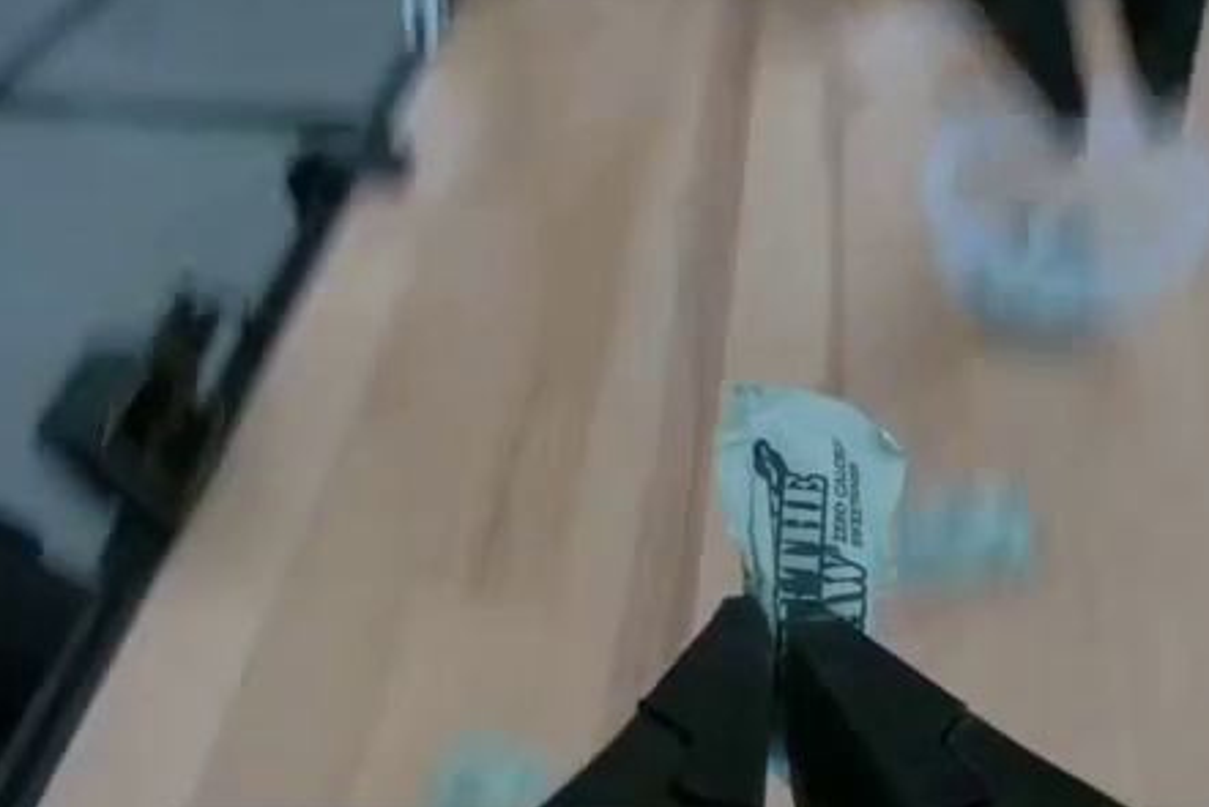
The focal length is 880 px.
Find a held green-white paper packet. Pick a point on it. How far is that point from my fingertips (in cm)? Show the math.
Where the fingertips would meet: pixel (772, 635), depth: about 10.9 cm
Held green-white paper packet: pixel (805, 512), depth: about 11.2 cm
Ahead = object depth - fingertip depth = 11.2 - 10.9 = 0.3 cm
Right of the fingertips: about 0.5 cm
Down from the fingertips: about -1.5 cm
Total distance = sqrt(ahead^2 + right^2 + down^2) = sqrt(0.3^2 + 0.5^2 + (-1.5)^2) = 1.6 cm
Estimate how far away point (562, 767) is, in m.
0.258
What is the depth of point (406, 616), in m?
0.287
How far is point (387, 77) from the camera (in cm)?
48.1
